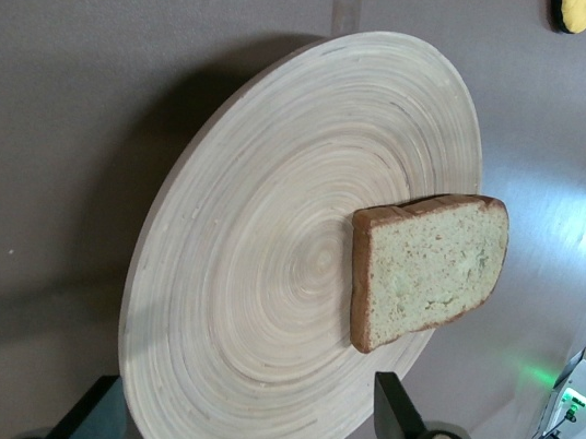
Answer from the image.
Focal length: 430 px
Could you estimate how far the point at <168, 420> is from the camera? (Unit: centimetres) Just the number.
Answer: 21.9
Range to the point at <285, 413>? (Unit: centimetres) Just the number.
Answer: 30.8
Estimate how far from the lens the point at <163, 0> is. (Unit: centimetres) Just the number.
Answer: 18.6
